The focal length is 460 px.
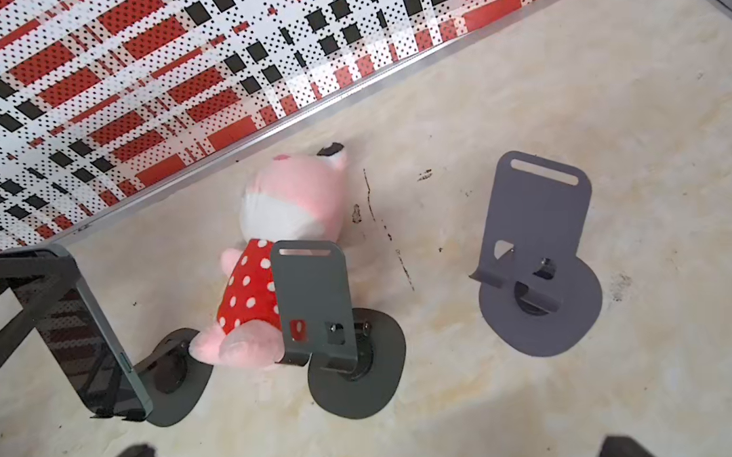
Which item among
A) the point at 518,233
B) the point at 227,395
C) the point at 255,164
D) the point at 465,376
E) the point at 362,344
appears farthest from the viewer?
the point at 255,164

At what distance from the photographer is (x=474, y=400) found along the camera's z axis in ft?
1.055

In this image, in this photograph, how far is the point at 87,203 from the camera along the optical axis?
65.3cm

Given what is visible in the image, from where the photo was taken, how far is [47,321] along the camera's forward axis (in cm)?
34.5

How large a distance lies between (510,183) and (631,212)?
0.132 m

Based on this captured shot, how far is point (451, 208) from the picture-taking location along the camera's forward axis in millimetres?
406

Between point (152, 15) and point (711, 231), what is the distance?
1.777 feet

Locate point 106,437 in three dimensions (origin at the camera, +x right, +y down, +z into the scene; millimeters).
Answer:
(-238, 180, 429)

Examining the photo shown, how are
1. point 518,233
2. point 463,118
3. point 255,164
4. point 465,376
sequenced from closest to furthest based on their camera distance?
point 518,233
point 465,376
point 463,118
point 255,164

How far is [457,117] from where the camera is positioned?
457 millimetres

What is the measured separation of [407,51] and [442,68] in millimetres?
79

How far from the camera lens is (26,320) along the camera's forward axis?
28.4cm

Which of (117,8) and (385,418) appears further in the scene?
(117,8)

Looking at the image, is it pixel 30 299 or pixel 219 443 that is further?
pixel 219 443

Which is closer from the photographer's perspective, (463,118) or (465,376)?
(465,376)

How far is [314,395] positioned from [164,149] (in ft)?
1.331

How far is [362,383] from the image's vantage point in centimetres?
35.8

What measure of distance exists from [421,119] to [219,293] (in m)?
0.266

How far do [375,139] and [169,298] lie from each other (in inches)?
10.56

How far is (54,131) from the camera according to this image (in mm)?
558

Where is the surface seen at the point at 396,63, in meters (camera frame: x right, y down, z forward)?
(0.040, -0.192, 0.558)

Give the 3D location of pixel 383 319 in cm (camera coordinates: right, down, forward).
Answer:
(1.5, 7.0, 37.8)

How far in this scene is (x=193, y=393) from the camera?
41.5cm
